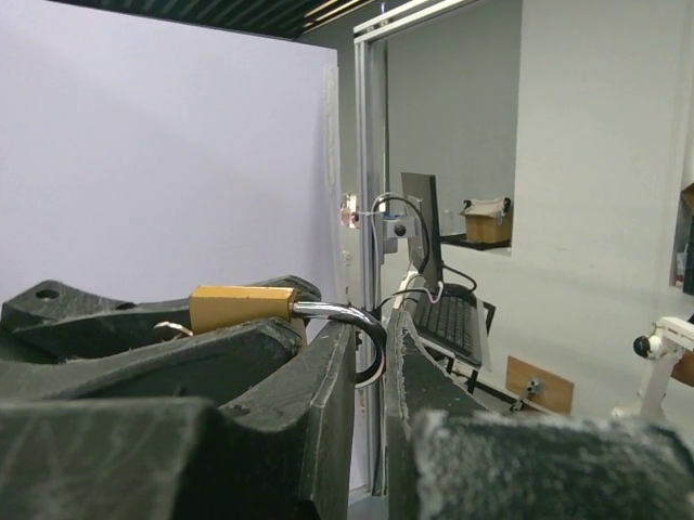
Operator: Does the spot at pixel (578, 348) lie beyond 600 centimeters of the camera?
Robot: no
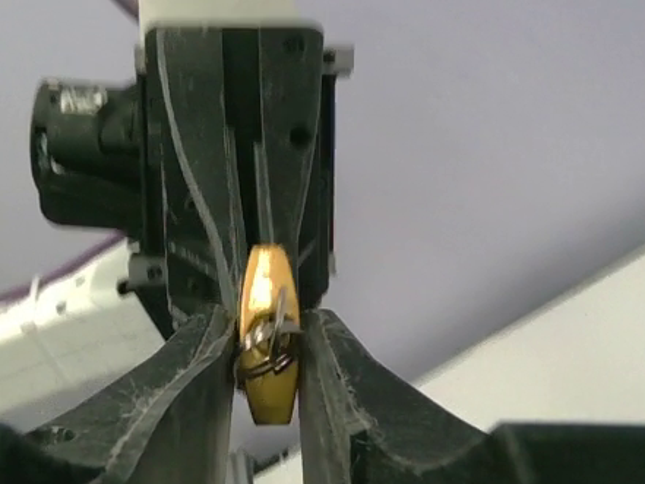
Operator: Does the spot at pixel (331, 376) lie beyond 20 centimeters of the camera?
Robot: no
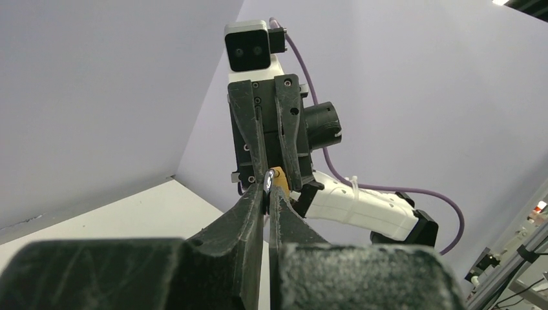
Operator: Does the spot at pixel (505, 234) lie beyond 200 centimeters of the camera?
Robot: no
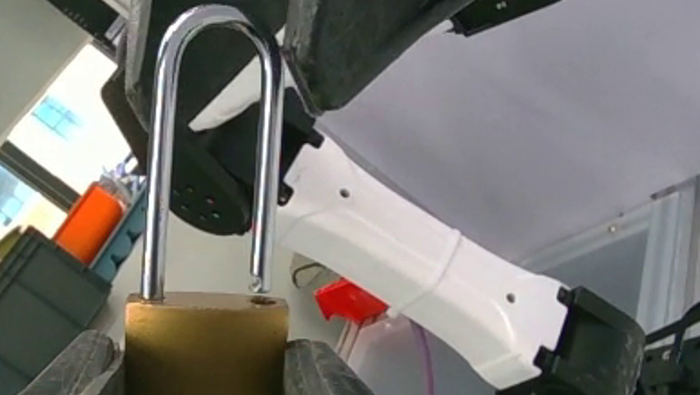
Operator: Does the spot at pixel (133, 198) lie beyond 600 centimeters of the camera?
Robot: no
